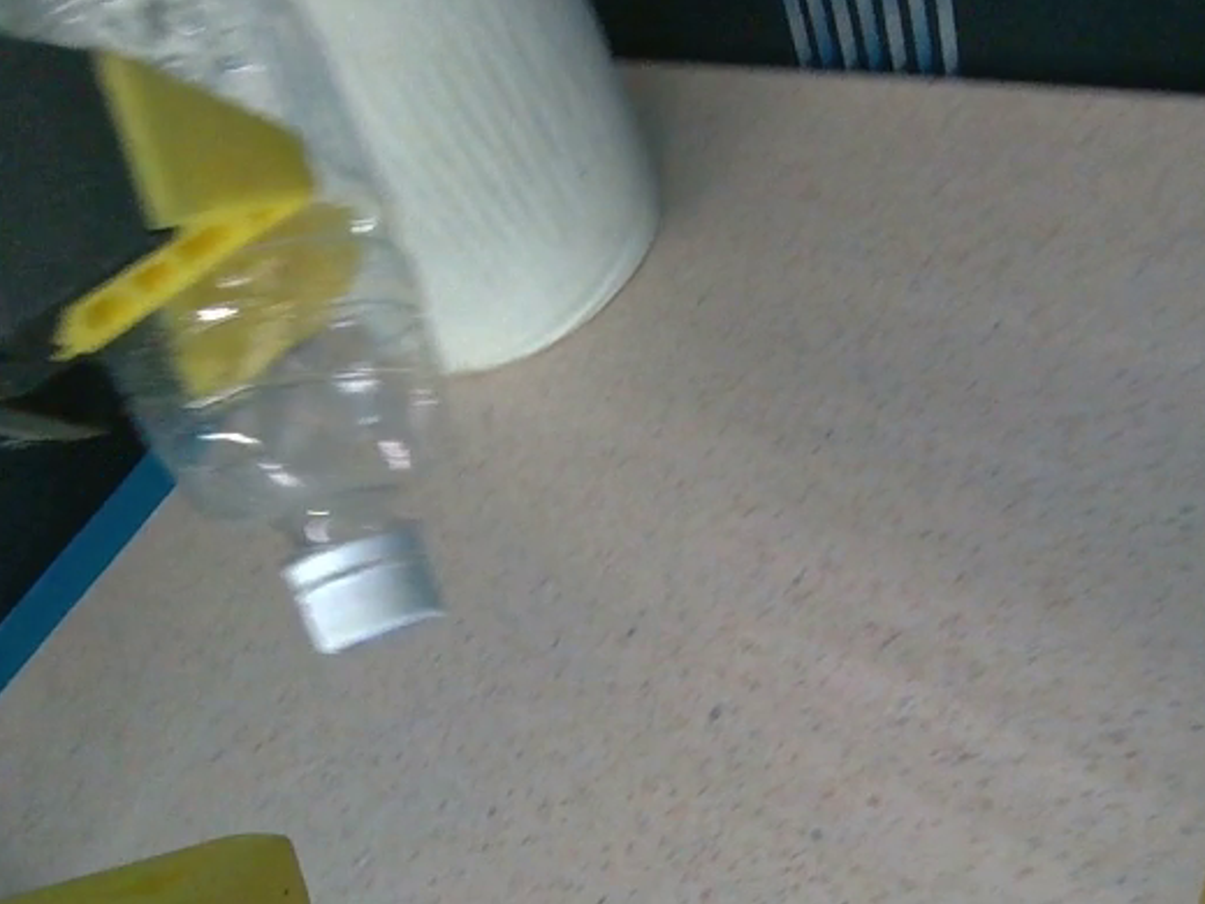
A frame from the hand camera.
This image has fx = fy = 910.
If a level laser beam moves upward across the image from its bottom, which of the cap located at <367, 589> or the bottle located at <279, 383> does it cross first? the cap
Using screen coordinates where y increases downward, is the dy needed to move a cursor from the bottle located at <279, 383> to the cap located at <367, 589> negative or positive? positive
